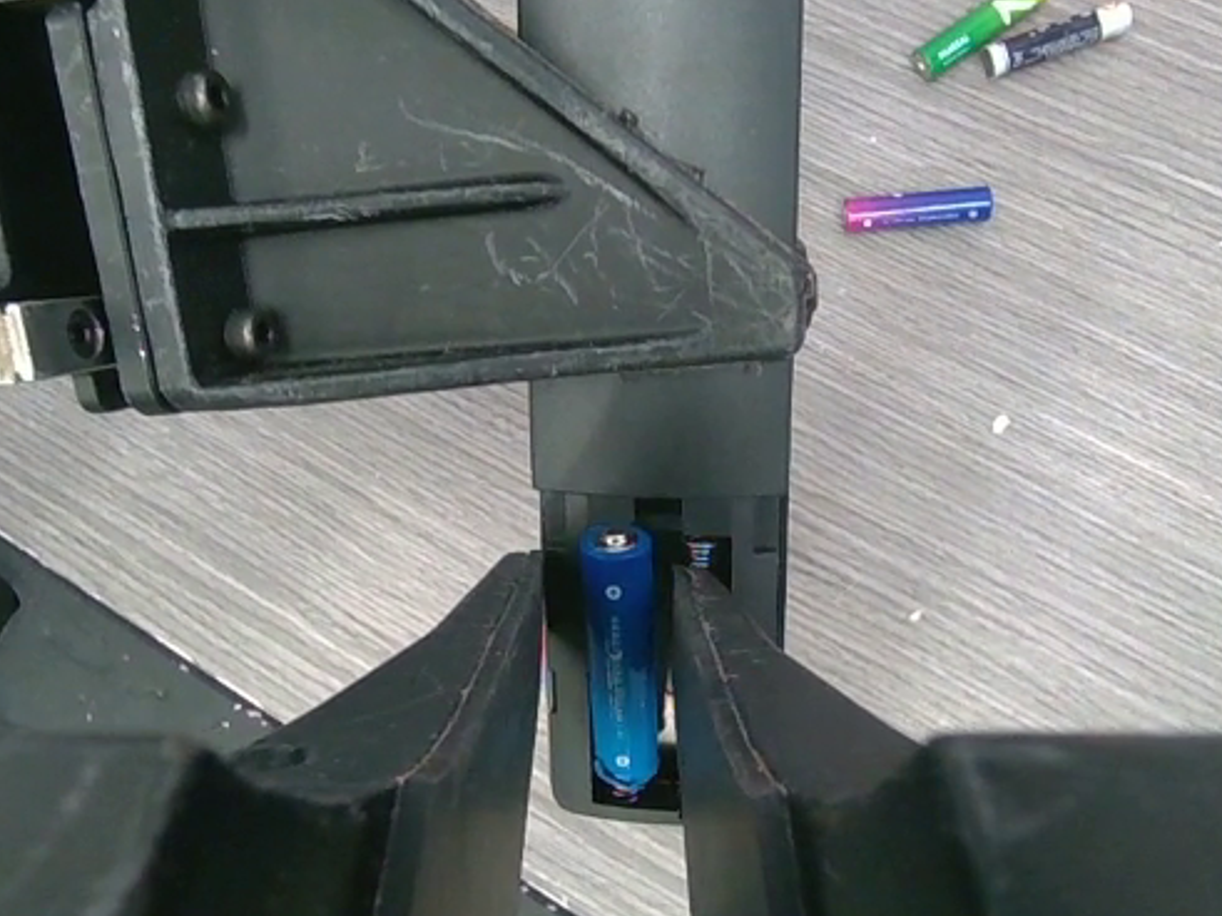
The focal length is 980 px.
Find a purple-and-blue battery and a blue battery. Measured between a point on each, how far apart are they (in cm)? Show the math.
Purple-and-blue battery: pixel (946, 207), depth ≈ 28.6 cm
Blue battery: pixel (613, 556), depth ≈ 13.6 cm
Offset across the image ≈ 13.2 cm
Depth offset = 28.6 − 13.6 = 15.0 cm
Distance = √(offset across the image² + depth offset²) = √(13.2² + 15.0²) = 20.0 cm
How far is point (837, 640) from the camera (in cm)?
28.6
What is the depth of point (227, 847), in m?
0.04
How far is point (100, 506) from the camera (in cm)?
32.1
